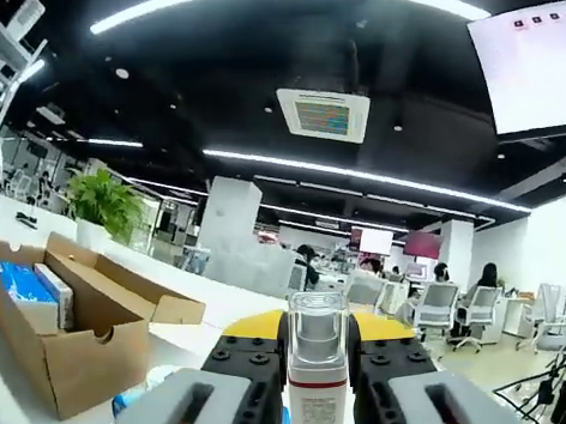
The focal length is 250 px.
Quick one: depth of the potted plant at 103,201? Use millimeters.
Roughly 751mm from the viewpoint.
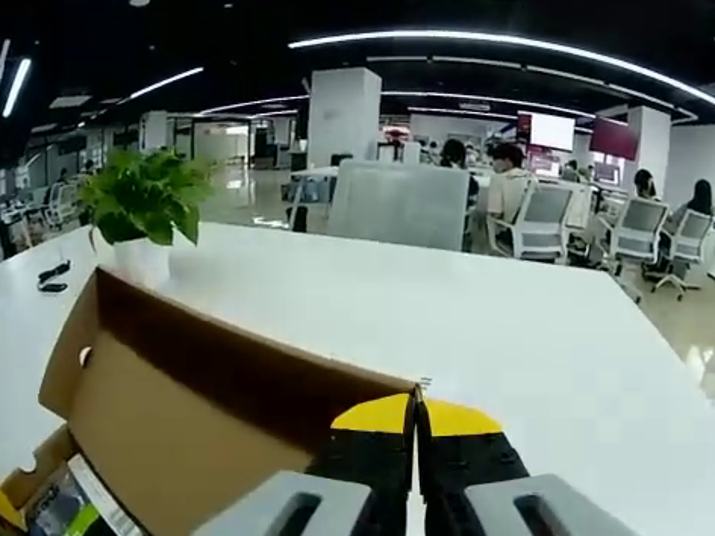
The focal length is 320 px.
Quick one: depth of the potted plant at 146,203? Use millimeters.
Roughly 559mm from the viewpoint.
